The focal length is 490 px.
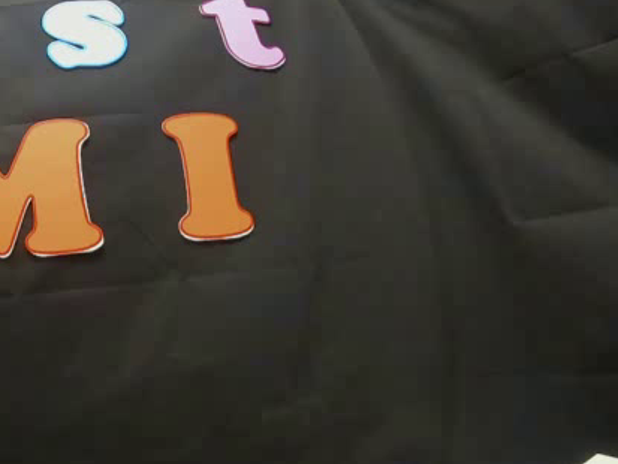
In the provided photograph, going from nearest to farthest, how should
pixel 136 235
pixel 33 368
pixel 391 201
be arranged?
1. pixel 33 368
2. pixel 136 235
3. pixel 391 201

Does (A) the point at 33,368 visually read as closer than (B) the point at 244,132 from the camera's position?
Yes

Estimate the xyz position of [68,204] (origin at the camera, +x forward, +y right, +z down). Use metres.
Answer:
(0.923, -0.486, -0.077)

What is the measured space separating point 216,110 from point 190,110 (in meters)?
0.061

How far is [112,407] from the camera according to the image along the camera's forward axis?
0.860 metres

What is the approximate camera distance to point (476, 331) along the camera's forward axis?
116.1cm

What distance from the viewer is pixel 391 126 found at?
4.242 ft

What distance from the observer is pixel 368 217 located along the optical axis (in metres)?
1.187

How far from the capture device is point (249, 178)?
1.109 m

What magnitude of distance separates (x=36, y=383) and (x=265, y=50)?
111.3 centimetres

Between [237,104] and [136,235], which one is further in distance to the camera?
[237,104]

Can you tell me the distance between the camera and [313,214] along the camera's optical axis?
1.142 metres

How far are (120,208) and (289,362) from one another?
0.521 m

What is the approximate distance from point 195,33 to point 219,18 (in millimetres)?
106

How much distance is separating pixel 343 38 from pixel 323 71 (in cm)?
18.9

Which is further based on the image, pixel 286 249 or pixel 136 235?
pixel 286 249

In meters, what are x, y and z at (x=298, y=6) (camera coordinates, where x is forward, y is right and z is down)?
(1.379, 0.060, -0.782)

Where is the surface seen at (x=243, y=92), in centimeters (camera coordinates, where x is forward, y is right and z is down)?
(118.2, -13.1, -39.6)

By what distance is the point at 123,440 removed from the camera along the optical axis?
33.59 inches

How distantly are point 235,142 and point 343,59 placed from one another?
19.27 inches

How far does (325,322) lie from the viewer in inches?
42.66

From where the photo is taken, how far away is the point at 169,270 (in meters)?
0.980

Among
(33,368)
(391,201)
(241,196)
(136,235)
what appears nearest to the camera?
(33,368)
